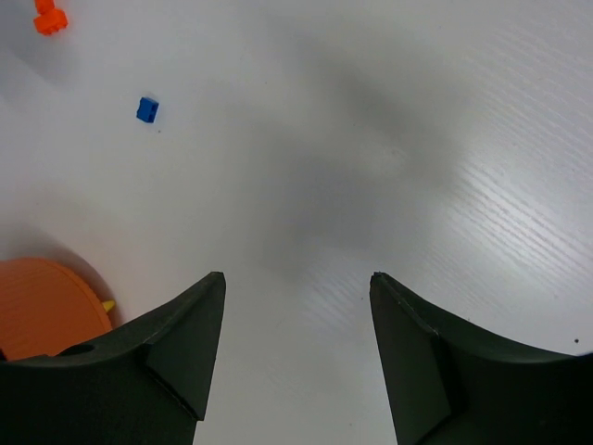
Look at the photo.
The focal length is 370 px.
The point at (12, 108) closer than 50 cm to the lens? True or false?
true
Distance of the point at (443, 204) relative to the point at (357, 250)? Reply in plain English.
Around 6.2 cm.
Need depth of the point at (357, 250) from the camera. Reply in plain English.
About 24.4 cm.
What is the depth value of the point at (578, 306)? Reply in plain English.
21.1 cm from the camera.
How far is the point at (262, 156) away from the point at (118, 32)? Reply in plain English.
Estimated: 14.2 cm.
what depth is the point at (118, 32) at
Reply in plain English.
The camera is 26.2 cm from the point at (118, 32).
